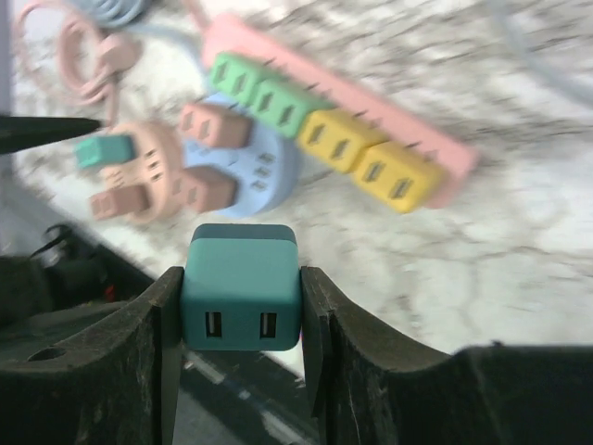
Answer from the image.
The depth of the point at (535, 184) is 10.2 inches.
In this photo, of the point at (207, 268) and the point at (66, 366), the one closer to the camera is the point at (66, 366).
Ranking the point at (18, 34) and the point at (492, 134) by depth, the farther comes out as the point at (18, 34).
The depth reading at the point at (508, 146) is 10.3 inches.
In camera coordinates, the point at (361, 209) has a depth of 12.6 inches.
